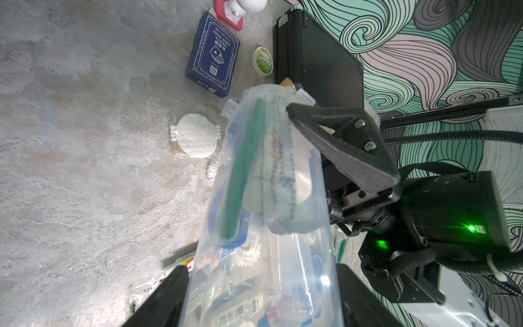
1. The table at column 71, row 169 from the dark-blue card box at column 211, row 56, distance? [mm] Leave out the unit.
205
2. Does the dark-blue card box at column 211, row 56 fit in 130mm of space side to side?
yes
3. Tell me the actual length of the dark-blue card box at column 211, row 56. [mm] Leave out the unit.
94
